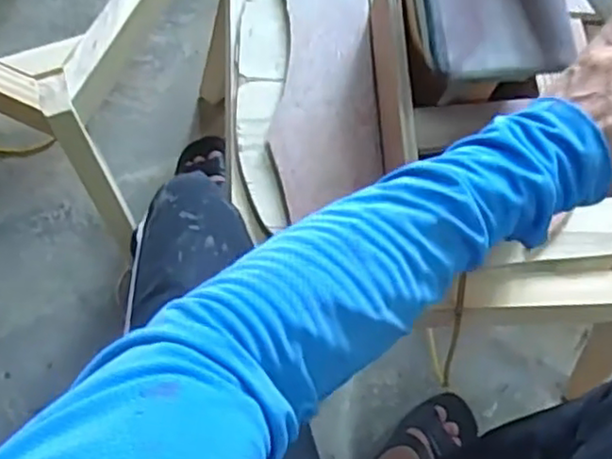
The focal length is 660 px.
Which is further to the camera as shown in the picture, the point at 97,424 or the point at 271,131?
the point at 271,131

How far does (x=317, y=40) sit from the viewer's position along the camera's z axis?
2.425 feet

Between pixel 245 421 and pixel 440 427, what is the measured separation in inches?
29.83

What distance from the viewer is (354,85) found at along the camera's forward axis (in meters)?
0.72

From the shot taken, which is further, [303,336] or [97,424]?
[303,336]

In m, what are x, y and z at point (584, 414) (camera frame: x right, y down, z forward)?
(0.252, 0.168, 0.627)

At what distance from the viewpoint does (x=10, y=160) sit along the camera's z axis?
3.826ft

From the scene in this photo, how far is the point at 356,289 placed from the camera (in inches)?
12.88

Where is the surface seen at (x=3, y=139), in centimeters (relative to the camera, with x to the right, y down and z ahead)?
(-55.6, -16.6, 117.2)

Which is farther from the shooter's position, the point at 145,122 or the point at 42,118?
the point at 145,122

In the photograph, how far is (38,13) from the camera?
1256 mm

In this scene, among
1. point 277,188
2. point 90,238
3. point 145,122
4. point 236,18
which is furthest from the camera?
point 145,122

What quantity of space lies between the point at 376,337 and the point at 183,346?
0.11 meters

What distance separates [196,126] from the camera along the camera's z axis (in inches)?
46.71

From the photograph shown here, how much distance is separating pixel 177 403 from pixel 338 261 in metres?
0.12

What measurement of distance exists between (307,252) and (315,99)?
16.61 inches

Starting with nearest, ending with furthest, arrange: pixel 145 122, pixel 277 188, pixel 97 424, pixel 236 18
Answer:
1. pixel 97 424
2. pixel 277 188
3. pixel 236 18
4. pixel 145 122

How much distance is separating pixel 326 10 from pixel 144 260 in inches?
14.61

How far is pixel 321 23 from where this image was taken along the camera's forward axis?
29.30 inches

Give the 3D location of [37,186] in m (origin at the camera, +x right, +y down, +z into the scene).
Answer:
(-0.475, -0.077, 1.133)

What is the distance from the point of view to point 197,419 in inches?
9.65

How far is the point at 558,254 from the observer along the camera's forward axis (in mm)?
677

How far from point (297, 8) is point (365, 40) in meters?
0.09
